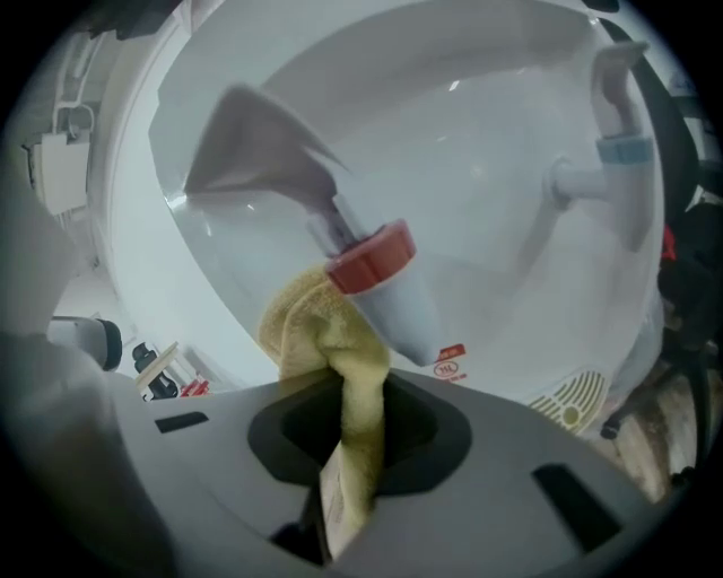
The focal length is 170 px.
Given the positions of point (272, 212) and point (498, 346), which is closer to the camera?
point (272, 212)

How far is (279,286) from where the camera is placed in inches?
3.56

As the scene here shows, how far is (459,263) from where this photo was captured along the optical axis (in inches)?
3.12

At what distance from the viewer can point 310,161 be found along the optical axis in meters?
0.065

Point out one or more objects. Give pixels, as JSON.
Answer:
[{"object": "water dispenser", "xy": [462, 147]}]

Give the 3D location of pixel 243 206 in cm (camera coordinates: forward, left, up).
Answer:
(7.5, 6.4, 4.3)

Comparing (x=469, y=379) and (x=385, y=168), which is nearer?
(x=385, y=168)

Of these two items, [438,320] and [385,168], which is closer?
[385,168]

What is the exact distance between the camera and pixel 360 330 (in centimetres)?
8.7

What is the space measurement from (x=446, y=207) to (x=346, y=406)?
0.112 meters

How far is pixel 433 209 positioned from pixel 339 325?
0.072 m

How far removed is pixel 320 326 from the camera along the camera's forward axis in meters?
0.089

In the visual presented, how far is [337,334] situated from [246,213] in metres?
0.081

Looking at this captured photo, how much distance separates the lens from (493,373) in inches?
4.14

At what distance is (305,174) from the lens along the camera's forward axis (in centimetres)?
6.7

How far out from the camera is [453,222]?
0.071 meters

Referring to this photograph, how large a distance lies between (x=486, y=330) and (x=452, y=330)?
2.3 cm

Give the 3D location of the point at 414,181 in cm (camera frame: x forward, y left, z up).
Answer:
(6.6, -2.2, 4.6)
